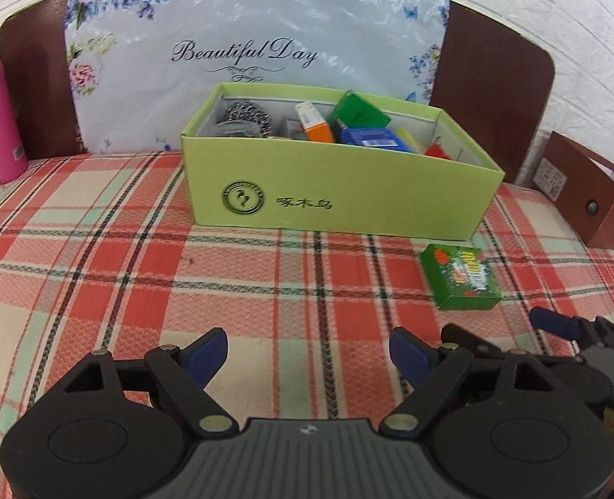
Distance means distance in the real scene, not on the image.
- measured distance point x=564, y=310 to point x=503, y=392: 29.8 centimetres.
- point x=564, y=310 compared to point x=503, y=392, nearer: Point x=503, y=392.
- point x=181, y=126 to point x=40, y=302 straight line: 27.9 centimetres.
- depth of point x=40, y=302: 18.7 centimetres.
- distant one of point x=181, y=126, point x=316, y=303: Point x=181, y=126.
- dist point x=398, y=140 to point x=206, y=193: 18.2 centimetres.
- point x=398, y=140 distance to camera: 27.9 centimetres.
